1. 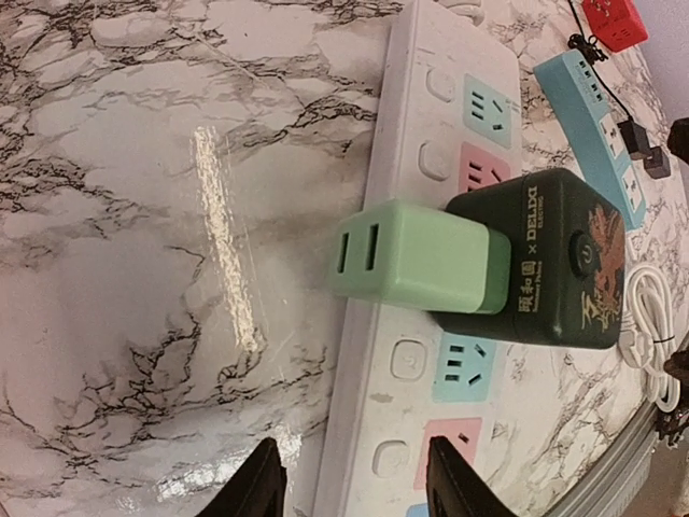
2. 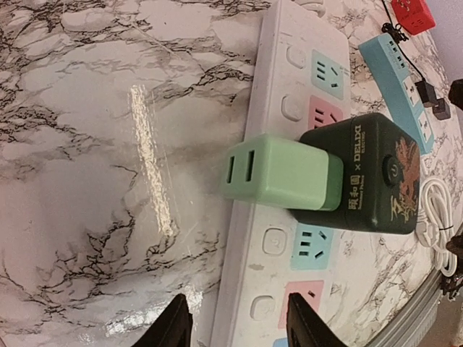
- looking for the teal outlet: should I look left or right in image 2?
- Right
